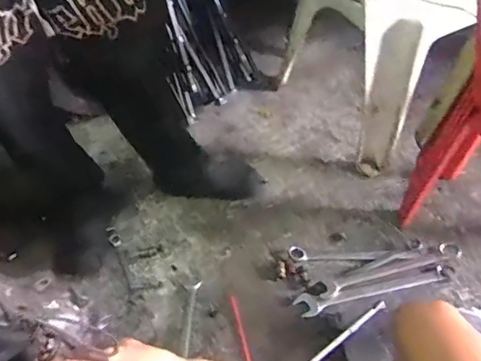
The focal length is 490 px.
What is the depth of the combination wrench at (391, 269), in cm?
110.5
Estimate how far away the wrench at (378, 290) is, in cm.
108.5
